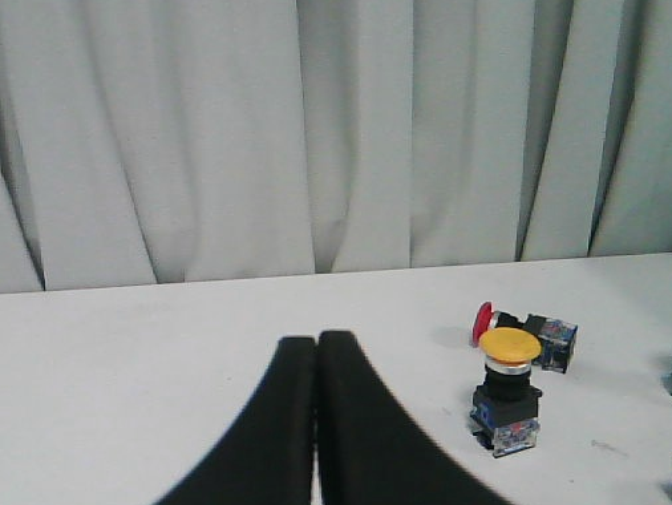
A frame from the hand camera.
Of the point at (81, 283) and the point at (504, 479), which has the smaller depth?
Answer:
The nearer one is the point at (504, 479).
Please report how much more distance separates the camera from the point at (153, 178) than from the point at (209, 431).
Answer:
That's about 17.1 centimeters.
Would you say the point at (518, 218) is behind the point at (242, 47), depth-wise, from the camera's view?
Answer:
Yep
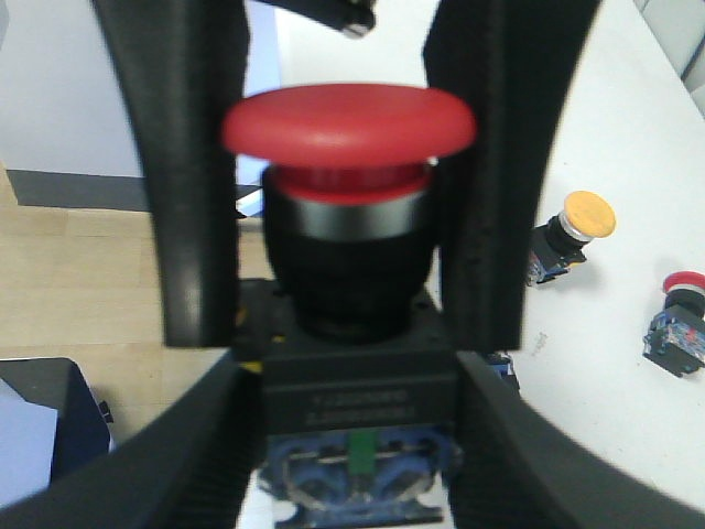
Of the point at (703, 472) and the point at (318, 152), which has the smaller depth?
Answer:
The nearer one is the point at (318, 152).
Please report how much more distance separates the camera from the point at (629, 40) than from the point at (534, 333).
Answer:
That's about 22.8 centimeters.
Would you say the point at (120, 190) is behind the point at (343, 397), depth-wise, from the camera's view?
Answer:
Yep
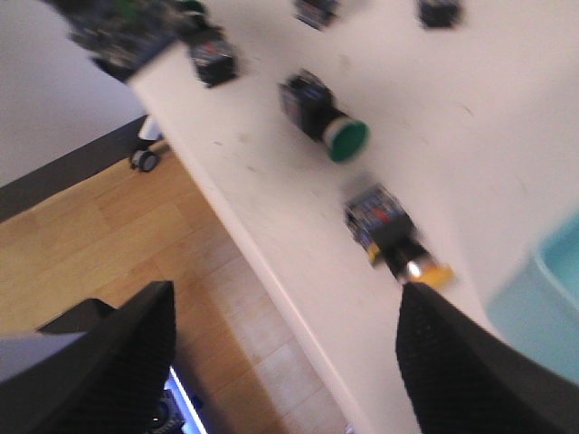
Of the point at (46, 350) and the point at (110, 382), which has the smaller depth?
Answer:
The nearer one is the point at (110, 382).
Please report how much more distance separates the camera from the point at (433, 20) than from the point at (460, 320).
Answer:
That's about 34.0 centimeters.
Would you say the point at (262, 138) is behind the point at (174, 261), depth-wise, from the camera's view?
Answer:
Nope
